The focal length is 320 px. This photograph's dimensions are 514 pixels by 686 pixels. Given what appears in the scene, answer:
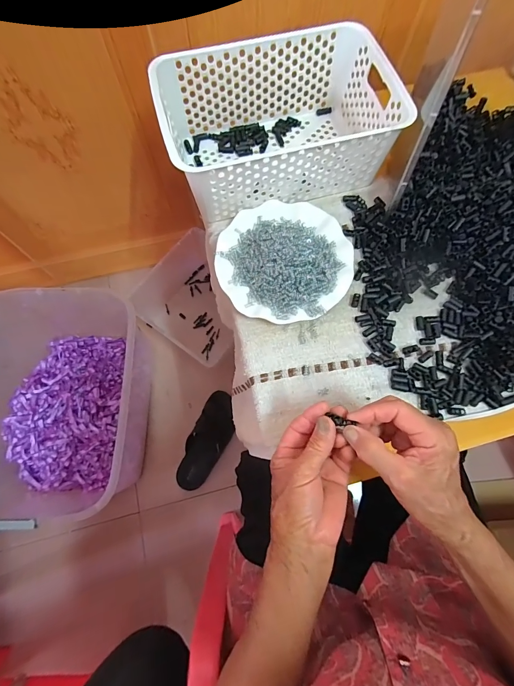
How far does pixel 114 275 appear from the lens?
1008 mm

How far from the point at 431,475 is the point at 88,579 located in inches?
35.49

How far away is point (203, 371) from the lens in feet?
3.021

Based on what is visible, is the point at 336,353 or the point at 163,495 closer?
the point at 336,353

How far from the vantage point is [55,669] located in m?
0.729

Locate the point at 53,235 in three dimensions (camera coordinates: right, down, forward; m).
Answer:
(-0.499, -0.262, 0.788)

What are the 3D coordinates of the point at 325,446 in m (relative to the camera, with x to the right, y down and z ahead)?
(0.064, 0.098, 0.303)

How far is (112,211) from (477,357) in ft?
2.644

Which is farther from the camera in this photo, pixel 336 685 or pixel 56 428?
pixel 56 428

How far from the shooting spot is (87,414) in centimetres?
78.1

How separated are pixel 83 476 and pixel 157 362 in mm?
326

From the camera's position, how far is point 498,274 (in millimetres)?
416

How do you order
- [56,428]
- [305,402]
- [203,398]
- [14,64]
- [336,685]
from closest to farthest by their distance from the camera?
[336,685] < [305,402] < [14,64] < [56,428] < [203,398]

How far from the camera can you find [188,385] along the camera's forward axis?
0.903 metres

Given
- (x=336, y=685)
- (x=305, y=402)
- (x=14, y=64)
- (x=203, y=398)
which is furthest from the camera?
(x=203, y=398)

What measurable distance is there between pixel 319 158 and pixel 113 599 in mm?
1012

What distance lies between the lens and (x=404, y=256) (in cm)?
44.1

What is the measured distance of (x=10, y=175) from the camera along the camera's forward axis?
0.620 m

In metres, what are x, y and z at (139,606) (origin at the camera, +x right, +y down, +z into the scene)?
(-0.275, 0.614, 0.750)

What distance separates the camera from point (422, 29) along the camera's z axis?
1.872 ft

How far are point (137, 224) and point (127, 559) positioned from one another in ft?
2.761

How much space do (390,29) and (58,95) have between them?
1.853 ft

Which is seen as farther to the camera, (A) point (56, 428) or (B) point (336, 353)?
(A) point (56, 428)
